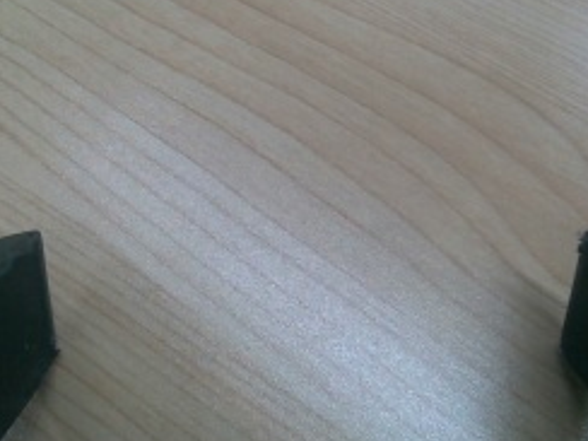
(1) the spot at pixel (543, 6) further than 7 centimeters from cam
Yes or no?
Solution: Yes.
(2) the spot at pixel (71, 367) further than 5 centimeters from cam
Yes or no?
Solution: Yes.
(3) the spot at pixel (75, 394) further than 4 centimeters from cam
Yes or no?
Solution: Yes.
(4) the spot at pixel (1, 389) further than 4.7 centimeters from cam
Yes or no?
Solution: Yes.
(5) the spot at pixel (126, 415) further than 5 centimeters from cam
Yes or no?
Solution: Yes.
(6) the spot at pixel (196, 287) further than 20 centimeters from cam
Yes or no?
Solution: No.
